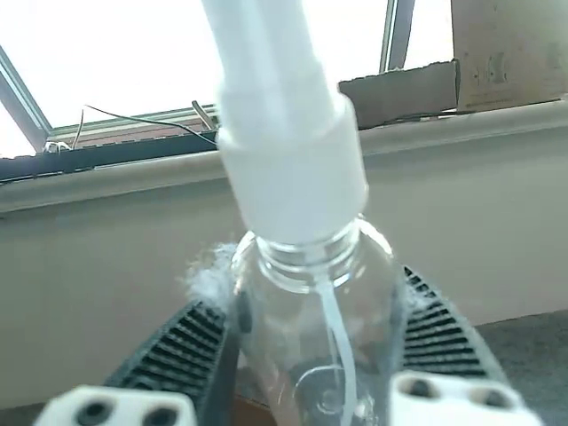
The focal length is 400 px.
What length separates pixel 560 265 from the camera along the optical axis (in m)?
0.481

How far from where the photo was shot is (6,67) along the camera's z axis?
2.449 ft

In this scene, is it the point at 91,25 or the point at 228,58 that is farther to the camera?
the point at 91,25

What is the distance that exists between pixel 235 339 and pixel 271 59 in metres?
0.073

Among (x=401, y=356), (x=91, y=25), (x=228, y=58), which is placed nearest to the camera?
(x=228, y=58)

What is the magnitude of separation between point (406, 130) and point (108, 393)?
15.90 inches

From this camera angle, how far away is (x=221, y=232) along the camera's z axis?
1.533 ft

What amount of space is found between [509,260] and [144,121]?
0.713 metres

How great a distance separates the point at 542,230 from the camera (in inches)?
18.72

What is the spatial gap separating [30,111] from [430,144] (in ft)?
2.512

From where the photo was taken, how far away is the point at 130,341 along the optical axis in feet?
1.587

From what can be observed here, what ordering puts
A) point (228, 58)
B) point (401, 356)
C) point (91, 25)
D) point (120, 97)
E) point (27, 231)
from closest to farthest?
point (228, 58) < point (401, 356) < point (27, 231) < point (91, 25) < point (120, 97)

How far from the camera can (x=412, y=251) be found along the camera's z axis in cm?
47.5

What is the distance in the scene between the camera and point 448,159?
461 millimetres

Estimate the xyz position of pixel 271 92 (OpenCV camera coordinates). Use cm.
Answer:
(-0.2, -2.1, 7.0)

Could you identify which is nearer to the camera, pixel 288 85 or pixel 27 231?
pixel 288 85

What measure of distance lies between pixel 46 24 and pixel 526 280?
33.81 inches

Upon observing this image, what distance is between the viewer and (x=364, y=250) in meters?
0.099

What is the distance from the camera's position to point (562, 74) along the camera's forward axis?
481 millimetres

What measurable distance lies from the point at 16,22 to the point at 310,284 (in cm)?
85.0

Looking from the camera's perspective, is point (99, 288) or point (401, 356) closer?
point (401, 356)

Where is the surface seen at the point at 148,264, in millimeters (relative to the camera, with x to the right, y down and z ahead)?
(-158, 61, 471)

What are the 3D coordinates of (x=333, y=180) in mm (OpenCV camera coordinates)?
(10, -6, 82)
